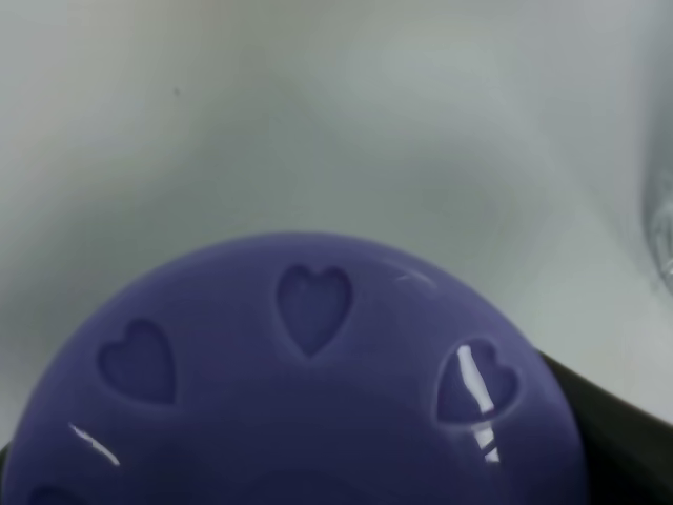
- From the camera, how far is the surface at x=270, y=116? [inches] Answer in a sentence.
- The distance from the camera to the surface at x=270, y=116 comes out to 8.4 in.
- What's the z-distance of the surface at x=90, y=166 from the camera? [inches] Use a full sentence.
- The distance from the camera to the surface at x=90, y=166 is 7.7 in.
- How far would I have to move to get from the surface at x=270, y=116 to the surface at x=74, y=82 in a straight line? [inches] Use a full sentence.
- The actual distance between the surface at x=270, y=116 and the surface at x=74, y=82 is close to 2.4 in.
- the depth at the surface at x=97, y=94? [inches] Use a full sentence.
- The camera is separated from the surface at x=97, y=94 by 7.9 in.
